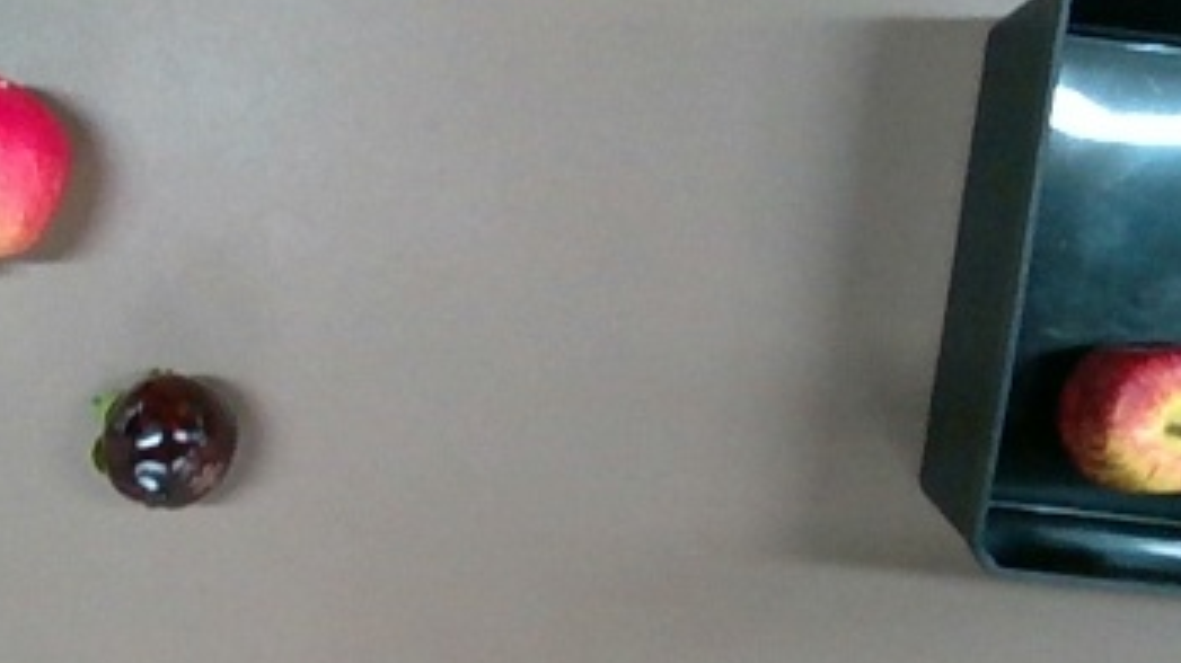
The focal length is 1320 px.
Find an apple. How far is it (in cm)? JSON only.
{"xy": [1162, 417], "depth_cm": 54.6}
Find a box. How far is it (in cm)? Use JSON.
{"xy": [999, 262], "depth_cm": 53.3}
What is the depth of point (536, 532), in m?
0.627
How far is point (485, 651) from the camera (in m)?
0.637
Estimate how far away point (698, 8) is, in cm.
58.8
